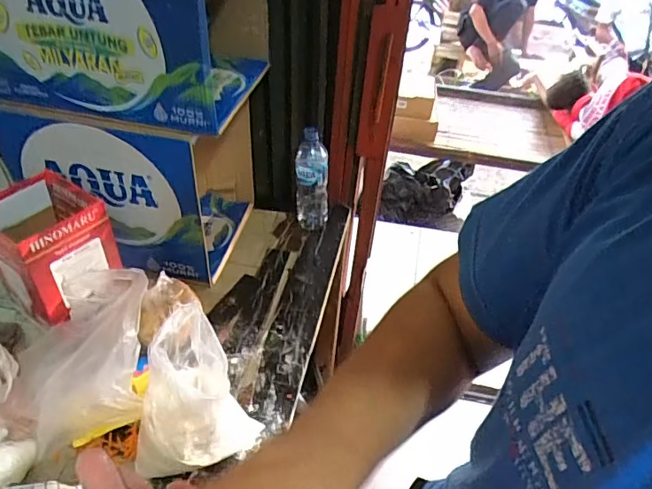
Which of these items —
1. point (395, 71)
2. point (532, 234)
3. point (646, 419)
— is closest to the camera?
point (646, 419)

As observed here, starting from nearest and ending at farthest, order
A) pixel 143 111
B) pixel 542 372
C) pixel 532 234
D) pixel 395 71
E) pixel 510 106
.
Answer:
pixel 542 372 < pixel 532 234 < pixel 143 111 < pixel 395 71 < pixel 510 106

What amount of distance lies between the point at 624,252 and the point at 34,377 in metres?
0.764

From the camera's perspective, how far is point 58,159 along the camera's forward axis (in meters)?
0.792

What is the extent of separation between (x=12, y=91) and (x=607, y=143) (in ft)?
2.646

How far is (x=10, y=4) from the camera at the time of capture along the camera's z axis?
2.165 feet

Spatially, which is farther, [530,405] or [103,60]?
[103,60]

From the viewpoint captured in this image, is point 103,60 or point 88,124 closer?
point 103,60

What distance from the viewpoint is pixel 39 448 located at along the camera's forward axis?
0.685 m

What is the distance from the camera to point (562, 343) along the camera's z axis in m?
0.226

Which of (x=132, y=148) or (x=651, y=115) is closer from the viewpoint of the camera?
(x=651, y=115)

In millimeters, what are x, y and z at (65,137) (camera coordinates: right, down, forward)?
(-395, -162, 758)

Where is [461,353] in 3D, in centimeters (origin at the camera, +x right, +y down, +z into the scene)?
(9.8, 7.8, 36.1)

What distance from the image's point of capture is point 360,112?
40.58 inches

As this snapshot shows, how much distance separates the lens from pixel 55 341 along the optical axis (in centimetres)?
74.5

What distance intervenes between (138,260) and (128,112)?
0.301 m

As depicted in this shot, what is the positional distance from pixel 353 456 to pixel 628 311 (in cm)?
14.7

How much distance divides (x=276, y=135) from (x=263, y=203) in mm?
207

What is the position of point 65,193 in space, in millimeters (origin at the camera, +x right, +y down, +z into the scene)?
(-415, -81, 793)

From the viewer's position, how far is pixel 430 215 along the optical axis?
250.2 centimetres

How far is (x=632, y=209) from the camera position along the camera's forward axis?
0.738ft

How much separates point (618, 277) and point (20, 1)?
0.765m

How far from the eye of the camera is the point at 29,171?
818mm
